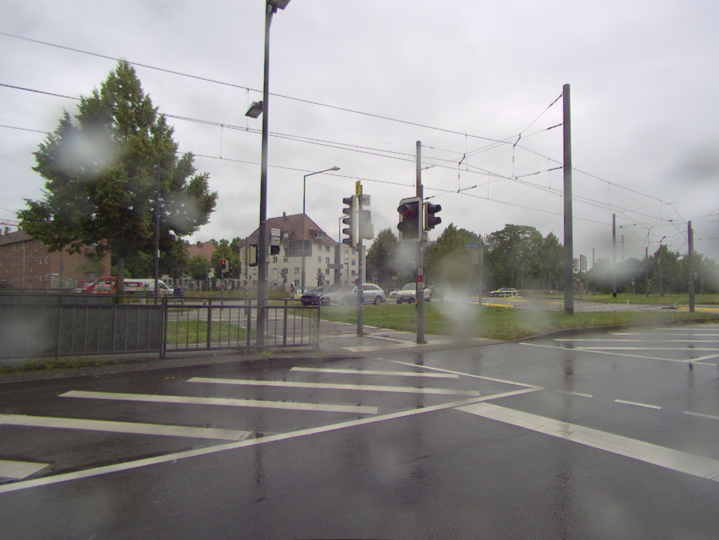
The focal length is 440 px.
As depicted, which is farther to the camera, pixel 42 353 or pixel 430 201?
pixel 430 201

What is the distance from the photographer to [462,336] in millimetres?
10530

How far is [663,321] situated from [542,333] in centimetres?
585

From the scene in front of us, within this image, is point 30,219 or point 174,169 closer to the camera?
point 30,219

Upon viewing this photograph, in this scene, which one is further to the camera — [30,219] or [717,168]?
[717,168]

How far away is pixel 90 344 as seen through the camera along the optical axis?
21.2 ft

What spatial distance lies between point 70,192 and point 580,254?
37.0 m

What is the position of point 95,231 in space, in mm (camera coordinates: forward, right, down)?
(26182, -15874, -2232)

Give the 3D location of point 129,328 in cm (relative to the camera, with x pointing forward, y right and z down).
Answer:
(673, -356, 87)

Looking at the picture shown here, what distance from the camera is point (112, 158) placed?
24.4m

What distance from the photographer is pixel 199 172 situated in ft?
99.9

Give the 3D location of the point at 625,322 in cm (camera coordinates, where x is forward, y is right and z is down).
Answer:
(1345, 794, 151)

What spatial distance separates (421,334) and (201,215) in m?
23.0

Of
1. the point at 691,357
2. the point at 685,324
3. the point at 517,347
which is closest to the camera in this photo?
the point at 691,357

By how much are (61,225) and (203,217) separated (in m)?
8.73

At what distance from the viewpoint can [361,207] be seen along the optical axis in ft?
41.6

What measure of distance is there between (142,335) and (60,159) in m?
23.4

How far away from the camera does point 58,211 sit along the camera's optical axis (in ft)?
85.8

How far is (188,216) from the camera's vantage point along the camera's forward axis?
3128 cm

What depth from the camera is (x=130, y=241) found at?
91.6ft

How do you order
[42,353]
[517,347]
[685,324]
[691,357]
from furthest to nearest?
[685,324] > [517,347] > [691,357] > [42,353]

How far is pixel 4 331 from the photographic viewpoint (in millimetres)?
5914

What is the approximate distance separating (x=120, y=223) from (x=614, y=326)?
2764 cm
